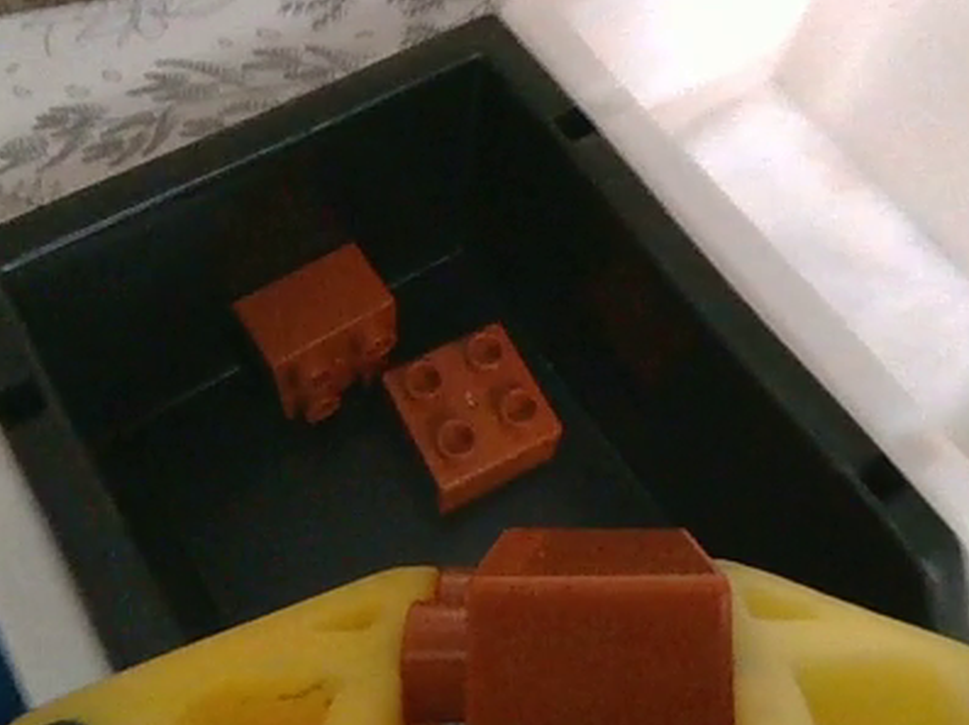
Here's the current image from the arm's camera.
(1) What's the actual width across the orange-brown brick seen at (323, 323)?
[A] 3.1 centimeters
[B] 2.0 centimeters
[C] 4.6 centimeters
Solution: A
